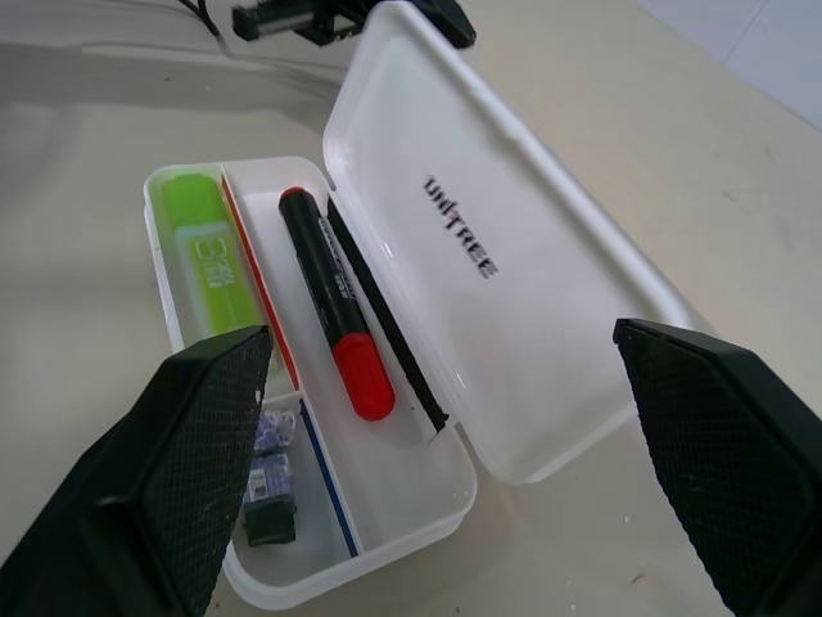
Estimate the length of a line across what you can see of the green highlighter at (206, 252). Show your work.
Real span ≈ 2.4 cm
Endpoints: (180, 260), (237, 245)
Apparent span = √((237 - 180)² + (260 - 245)²) = 59 px
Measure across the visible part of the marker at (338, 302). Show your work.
Real span ≈ 1.6 cm
Endpoints: (317, 311), (353, 296)
Apparent span = √((353 - 317)² + (311 - 296)²) = 39 px
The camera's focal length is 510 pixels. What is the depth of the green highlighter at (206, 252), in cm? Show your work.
Depth = focal length × real span / apparent span = 510 × 2.4 / 59 = 20.7 cm
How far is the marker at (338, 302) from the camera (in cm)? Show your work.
Depth = focal length × real span / apparent span = 510 × 1.6 / 39 = 20.9 cm
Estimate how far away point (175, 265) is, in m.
0.212
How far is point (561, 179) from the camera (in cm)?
15.5
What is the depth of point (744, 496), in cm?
6.4
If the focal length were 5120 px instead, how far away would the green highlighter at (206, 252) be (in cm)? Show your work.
Depth = focal length × real span / apparent span = 5120 × 2.4 / 59 = 208.3 cm
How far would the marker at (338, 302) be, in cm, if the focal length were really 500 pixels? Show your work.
Depth = focal length × real span / apparent span = 500 × 1.6 / 39 = 20.5 cm
